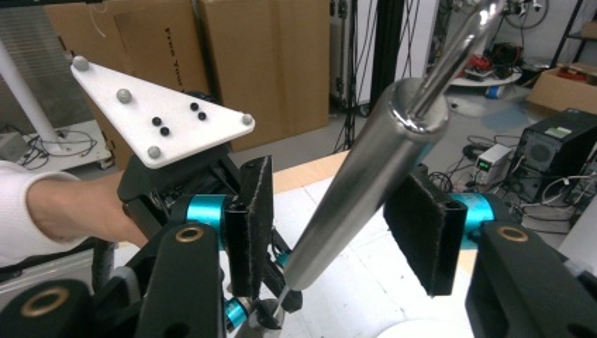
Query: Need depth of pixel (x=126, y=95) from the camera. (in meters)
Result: 0.146 m
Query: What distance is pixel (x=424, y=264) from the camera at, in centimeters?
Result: 8.0 cm
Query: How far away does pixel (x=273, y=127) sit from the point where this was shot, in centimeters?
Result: 208.4 cm
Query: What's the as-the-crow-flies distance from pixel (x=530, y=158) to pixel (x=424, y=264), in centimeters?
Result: 173.7 cm
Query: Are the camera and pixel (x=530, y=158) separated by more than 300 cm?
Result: No
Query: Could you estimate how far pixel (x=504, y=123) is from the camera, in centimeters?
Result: 222.1 cm
